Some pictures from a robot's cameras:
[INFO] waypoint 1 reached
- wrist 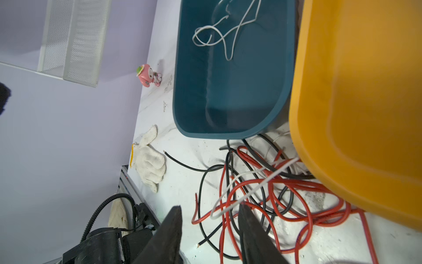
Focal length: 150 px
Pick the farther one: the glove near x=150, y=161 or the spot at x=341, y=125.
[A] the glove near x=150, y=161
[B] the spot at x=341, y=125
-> A
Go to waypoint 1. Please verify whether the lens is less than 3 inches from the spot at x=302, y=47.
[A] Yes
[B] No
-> B
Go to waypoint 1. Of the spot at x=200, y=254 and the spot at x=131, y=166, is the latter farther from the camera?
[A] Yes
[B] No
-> A
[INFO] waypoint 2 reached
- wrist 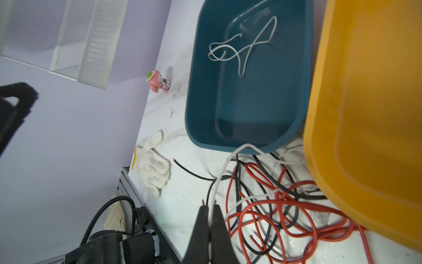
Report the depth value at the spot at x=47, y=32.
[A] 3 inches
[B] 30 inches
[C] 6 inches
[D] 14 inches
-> D
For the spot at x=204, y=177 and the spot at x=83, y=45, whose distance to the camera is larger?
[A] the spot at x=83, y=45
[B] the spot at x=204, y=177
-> A
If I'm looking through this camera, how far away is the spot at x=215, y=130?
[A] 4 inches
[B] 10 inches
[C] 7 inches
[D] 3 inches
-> B
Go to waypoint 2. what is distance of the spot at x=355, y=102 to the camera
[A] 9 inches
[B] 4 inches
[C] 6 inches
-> C
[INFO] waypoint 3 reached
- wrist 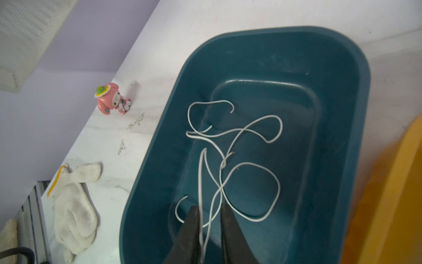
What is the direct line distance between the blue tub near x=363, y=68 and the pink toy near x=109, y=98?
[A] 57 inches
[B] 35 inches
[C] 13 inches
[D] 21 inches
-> C
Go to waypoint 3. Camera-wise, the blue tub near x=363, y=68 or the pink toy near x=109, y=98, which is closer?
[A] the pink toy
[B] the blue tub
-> B
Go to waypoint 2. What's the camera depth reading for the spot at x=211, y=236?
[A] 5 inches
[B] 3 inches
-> B
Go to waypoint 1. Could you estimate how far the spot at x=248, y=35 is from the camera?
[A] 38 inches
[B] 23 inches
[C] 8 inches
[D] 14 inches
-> C
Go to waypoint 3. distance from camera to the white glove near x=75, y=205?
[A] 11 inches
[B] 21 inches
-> A
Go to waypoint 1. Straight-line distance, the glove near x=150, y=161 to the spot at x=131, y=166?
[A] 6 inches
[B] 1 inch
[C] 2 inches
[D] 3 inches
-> A
